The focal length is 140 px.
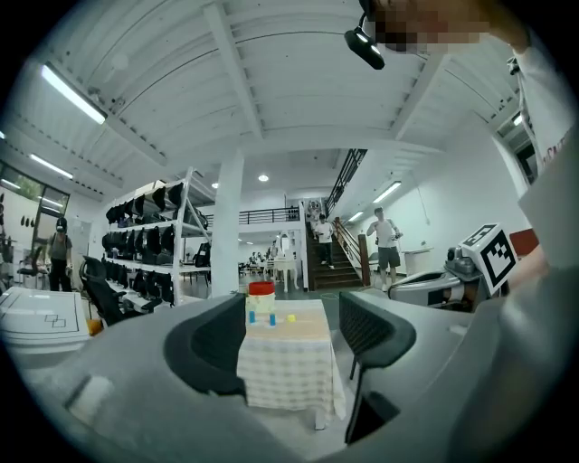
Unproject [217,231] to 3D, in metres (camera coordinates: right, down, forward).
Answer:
(-0.843, 0.045, 1.424)

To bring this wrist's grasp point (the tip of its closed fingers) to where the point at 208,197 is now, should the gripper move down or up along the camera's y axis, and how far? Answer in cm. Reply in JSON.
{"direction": "up", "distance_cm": 41.6}

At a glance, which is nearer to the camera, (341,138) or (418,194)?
(341,138)

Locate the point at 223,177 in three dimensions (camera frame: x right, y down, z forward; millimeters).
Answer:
(-886, -632, 1578)

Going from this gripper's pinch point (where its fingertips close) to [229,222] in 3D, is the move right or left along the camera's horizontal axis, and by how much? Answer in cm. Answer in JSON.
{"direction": "left", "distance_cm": 72.5}

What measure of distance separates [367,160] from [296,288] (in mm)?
3460

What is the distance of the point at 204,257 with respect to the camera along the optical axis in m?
1.392

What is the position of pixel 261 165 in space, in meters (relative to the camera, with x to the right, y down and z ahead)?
(-1.567, -3.189, 6.560)

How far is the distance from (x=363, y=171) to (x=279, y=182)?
5.501 metres

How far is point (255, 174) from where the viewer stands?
7.088 metres

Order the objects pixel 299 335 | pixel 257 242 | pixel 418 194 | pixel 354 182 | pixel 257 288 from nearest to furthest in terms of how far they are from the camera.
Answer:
pixel 299 335 < pixel 257 288 < pixel 418 194 < pixel 354 182 < pixel 257 242

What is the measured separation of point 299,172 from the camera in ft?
24.686

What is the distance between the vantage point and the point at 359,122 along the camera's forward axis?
5.137ft

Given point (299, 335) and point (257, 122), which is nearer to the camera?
point (299, 335)

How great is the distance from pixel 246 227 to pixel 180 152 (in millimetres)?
5675

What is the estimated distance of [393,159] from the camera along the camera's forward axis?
2144 mm

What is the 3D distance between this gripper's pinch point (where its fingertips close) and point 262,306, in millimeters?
867

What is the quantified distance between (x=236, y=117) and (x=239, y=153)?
0.501 meters

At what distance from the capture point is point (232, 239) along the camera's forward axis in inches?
59.72

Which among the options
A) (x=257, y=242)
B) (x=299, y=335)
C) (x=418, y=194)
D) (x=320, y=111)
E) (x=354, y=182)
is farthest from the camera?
(x=257, y=242)

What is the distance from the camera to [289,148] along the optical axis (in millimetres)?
1837

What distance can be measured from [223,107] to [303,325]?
7.541ft

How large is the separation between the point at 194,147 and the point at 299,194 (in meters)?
7.033

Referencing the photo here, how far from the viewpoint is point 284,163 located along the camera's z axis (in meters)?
6.686

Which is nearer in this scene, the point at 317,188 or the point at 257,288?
the point at 257,288

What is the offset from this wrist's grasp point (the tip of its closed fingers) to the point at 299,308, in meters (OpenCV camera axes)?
(0.044, 0.521, 0.761)

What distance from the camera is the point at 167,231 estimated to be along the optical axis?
89.7cm
